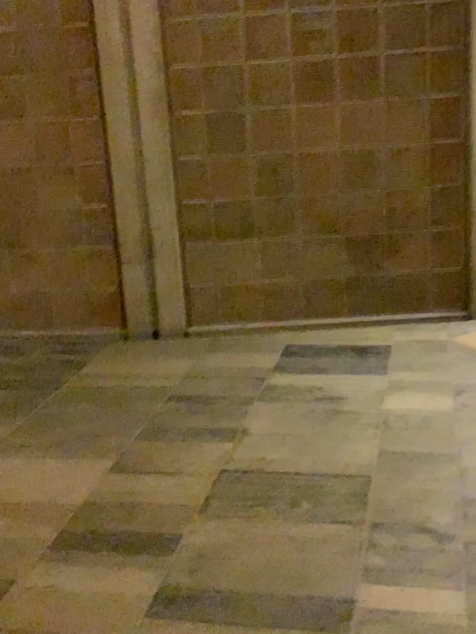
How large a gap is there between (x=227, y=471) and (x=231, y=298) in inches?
68.8

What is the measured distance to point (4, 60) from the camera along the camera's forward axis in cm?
456

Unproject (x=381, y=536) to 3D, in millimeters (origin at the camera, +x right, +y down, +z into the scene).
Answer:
(470, 716, 2725)

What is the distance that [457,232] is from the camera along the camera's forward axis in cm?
469

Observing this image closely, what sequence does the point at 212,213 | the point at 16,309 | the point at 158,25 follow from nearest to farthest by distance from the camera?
the point at 158,25 → the point at 212,213 → the point at 16,309

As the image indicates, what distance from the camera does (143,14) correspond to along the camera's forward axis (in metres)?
4.36

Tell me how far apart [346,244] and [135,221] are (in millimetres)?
1237

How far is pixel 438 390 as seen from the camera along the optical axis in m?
3.87

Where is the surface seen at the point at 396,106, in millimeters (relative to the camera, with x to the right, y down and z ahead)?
(890, -1183, 4487)

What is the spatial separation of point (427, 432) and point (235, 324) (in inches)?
69.4

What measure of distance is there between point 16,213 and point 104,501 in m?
2.31

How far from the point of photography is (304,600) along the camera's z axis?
2.43 meters

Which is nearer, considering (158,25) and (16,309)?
(158,25)

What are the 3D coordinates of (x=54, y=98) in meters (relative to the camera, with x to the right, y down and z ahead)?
(-1.04, -1.24, 4.58)

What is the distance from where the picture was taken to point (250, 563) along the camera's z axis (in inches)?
104

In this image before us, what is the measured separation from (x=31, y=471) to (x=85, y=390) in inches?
34.1

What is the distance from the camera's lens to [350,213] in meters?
4.67

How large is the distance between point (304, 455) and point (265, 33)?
2.37 m

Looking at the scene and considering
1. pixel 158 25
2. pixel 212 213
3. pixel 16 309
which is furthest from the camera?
pixel 16 309

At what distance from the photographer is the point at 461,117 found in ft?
14.8

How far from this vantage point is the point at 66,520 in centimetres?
297
